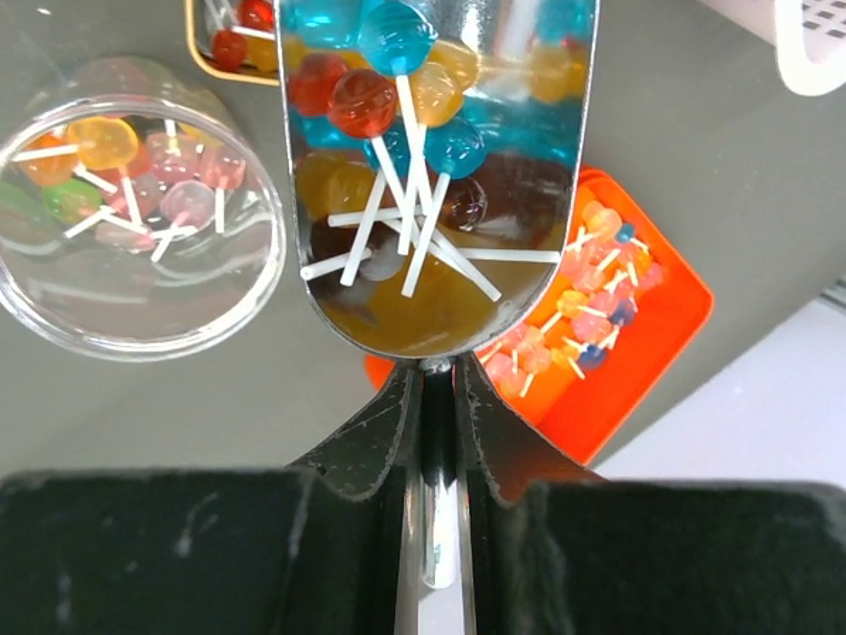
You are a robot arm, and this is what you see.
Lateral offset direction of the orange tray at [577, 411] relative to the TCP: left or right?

That's right.

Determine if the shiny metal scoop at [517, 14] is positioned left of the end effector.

nope

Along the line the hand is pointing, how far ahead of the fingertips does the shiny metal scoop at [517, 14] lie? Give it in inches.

1.4 inches in the pointing direction.

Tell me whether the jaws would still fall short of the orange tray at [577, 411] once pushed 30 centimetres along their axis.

nope

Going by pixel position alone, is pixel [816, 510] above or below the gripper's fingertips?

In the 2D image, pixel [816, 510] is below the gripper's fingertips.

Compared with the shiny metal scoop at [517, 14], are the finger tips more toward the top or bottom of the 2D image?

The finger tips are nearer the bottom of the 2D image than the shiny metal scoop at [517, 14].

